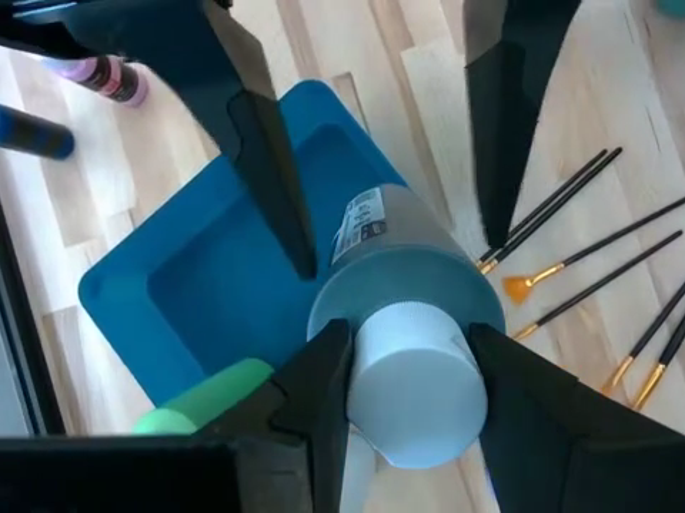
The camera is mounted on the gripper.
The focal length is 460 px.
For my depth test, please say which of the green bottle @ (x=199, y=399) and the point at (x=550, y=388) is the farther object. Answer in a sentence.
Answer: From the camera's viewpoint, the farther of the green bottle @ (x=199, y=399) and the point at (x=550, y=388) is the green bottle @ (x=199, y=399).
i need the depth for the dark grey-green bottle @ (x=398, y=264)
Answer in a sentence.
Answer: Relative to the camera, the dark grey-green bottle @ (x=398, y=264) sits at a depth of 11 cm.
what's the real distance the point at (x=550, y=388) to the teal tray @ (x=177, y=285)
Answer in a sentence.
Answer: distance from the point at (x=550, y=388) to the teal tray @ (x=177, y=285) is roughly 40 cm
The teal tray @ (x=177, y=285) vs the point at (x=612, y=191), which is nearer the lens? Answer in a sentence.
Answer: Comparing the teal tray @ (x=177, y=285) with the point at (x=612, y=191), the nearer to the camera is the point at (x=612, y=191).
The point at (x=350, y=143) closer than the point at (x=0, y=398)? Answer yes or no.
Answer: Yes
